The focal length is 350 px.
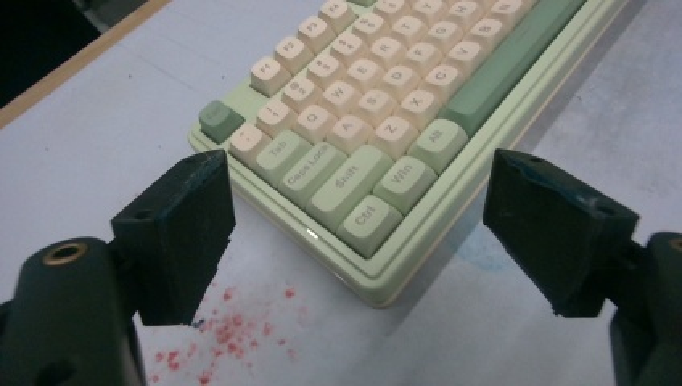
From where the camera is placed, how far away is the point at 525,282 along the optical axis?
0.137m

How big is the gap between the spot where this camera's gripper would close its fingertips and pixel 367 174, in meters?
0.040

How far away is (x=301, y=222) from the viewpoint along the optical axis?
151mm

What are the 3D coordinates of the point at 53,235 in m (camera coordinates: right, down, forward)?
(-0.186, 0.027, 0.223)

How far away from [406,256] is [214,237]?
7.4 centimetres

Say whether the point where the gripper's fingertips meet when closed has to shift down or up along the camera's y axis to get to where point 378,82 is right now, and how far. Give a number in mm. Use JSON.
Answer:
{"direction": "up", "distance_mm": 52}

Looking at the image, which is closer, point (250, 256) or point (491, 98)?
point (491, 98)

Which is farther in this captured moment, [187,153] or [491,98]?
[187,153]

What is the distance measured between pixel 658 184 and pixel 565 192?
0.103 metres

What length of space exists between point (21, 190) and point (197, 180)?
10.49 inches

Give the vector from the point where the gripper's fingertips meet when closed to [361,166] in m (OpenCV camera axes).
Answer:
(0.004, -0.007, 0.042)

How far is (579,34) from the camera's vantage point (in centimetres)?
16.9

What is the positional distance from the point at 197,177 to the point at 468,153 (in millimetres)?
110

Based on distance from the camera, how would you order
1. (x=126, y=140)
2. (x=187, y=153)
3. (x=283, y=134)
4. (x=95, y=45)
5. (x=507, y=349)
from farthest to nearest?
(x=95, y=45), (x=126, y=140), (x=187, y=153), (x=283, y=134), (x=507, y=349)

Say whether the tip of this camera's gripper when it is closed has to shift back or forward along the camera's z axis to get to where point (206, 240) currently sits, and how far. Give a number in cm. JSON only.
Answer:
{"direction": "back", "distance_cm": 2.0}

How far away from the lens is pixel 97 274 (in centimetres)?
6.3

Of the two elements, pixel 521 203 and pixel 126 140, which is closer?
pixel 521 203

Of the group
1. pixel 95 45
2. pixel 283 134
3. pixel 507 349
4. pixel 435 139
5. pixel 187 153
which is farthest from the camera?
pixel 95 45

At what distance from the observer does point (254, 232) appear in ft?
0.602

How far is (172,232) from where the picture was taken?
0.073 m

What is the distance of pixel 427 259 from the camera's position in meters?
0.151

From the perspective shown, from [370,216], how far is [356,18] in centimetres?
13.6

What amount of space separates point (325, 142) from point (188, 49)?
0.713ft

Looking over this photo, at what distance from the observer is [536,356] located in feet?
0.403

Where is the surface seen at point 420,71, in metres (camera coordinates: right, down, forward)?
(0.039, -0.061, 0.174)

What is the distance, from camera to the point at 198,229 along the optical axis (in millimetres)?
84

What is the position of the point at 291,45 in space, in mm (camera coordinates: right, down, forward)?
(-28, -83, 197)
